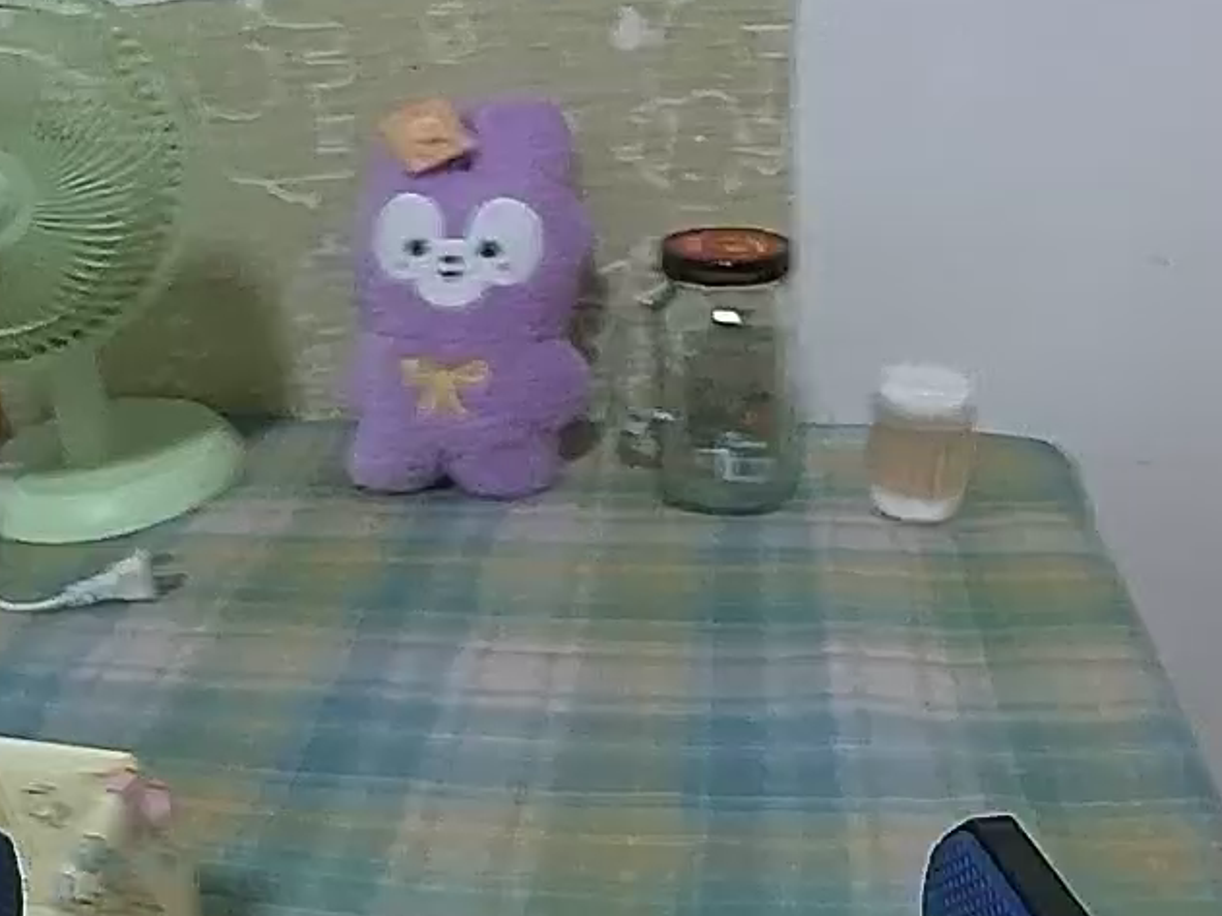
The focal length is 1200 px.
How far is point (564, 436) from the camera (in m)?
0.735
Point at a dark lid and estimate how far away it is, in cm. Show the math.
Position in the image: (709, 254)
Edge pixels: (661, 256), (791, 256)
Size in the image = 791 - 661 = 130 px
Actual size ~ 6.6 cm
Depth = focal length * actual size / size in the image = 1200 * 6.6 / 130 = 60.9 cm
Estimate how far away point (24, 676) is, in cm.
54.3
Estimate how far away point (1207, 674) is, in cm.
74.5
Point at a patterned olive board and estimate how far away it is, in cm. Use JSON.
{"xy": [667, 62], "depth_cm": 65.1}
